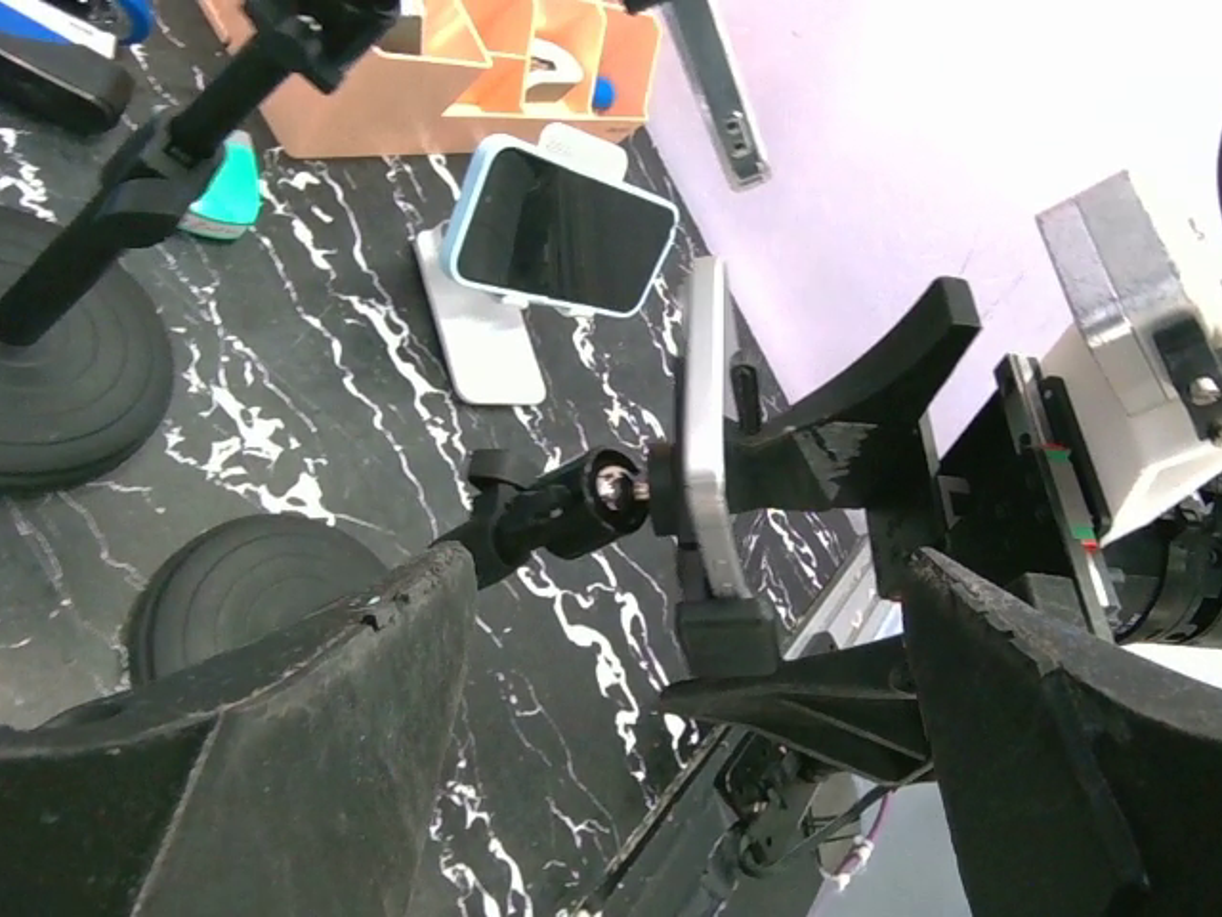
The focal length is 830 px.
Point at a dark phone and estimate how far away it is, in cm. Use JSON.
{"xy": [564, 239], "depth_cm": 44.3}
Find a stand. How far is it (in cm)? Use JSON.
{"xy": [37, 358], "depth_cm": 29.3}
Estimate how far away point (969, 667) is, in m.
0.113
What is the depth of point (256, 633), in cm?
31.6
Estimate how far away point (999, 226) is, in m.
0.688
